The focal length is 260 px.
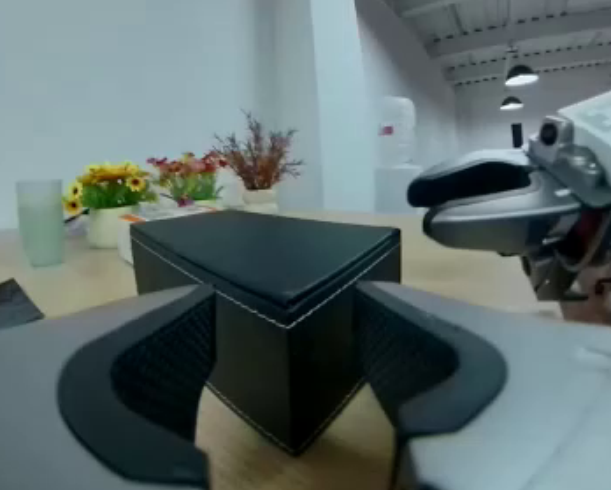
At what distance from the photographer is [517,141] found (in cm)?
270.7

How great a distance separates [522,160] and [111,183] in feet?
2.013

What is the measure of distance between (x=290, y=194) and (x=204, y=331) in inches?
47.76

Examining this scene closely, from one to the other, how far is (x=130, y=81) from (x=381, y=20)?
8.144 feet

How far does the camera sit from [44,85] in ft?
1.559

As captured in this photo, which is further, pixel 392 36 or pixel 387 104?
pixel 392 36

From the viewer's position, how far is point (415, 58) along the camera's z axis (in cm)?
263.7

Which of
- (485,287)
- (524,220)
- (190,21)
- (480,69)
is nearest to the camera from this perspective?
(524,220)

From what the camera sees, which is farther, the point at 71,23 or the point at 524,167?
the point at 71,23

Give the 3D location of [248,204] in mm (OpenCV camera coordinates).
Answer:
(-150, -102, 682)

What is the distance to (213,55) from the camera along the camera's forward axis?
0.856 metres

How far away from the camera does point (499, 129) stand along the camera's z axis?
3.453m

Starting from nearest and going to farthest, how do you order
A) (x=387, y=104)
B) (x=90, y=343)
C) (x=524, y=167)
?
(x=90, y=343)
(x=524, y=167)
(x=387, y=104)

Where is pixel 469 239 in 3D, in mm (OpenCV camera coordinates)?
(99, 1, 151)

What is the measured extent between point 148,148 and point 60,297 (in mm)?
718

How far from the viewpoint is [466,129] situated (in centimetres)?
372.4

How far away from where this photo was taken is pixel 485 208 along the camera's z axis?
0.145m

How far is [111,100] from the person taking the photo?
64.5cm

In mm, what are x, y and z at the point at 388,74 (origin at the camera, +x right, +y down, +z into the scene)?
(832, -1557, 2097)

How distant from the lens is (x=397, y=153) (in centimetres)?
160.7

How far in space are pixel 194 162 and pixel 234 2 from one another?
0.975 metres

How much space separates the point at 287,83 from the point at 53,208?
3.711 feet
